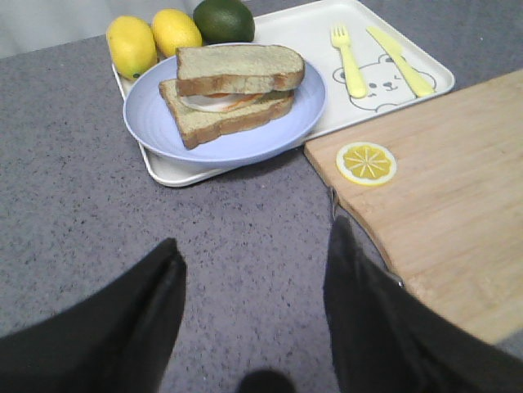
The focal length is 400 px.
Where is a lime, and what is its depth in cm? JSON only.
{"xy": [223, 17], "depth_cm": 52.3}
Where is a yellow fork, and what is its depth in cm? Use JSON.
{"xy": [350, 61], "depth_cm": 52.1}
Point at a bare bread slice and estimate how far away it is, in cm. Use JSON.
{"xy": [240, 69], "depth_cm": 42.1}
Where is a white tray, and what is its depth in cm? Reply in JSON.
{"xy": [311, 33], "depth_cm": 58.9}
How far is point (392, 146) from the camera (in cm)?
41.2
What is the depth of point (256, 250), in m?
0.359
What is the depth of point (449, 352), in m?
0.068
